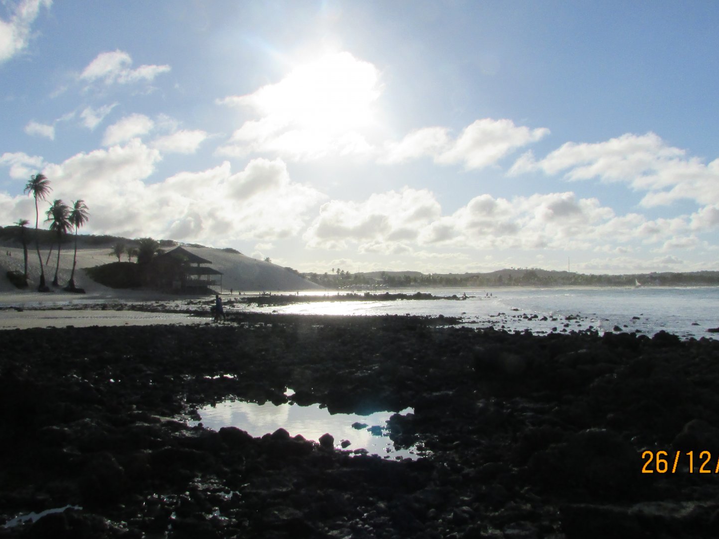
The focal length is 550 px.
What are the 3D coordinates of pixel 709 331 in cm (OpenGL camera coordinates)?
(1701, -303, -2667)

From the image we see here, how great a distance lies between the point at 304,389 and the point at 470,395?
12.2 feet

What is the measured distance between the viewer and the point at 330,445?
7720 mm

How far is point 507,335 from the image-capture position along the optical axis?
76.3 ft

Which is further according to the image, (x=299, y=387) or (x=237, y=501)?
(x=299, y=387)

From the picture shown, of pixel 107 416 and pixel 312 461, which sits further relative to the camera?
pixel 107 416

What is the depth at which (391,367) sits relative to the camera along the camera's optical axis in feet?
44.3

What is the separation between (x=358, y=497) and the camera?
6.03m

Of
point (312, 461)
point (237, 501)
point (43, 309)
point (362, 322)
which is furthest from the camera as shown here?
point (43, 309)

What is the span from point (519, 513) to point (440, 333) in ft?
64.1

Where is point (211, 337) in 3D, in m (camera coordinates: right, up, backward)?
(-6.00, -2.76, -22.63)

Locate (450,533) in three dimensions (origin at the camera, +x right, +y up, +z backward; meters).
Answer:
(0.86, -2.50, -5.23)

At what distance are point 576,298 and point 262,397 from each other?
7400cm

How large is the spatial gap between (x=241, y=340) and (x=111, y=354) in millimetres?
6117

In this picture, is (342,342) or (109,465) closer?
(109,465)

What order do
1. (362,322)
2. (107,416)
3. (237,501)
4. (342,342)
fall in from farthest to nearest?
(362,322) → (342,342) → (107,416) → (237,501)

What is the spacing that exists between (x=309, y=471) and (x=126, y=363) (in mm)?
9855

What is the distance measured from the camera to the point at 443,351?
18.3 m

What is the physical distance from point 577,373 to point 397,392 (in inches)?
149

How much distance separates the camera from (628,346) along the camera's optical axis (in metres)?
16.6

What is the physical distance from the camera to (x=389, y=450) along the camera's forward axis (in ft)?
26.2

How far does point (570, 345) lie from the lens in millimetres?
15753

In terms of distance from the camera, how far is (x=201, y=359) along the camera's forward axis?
16299mm
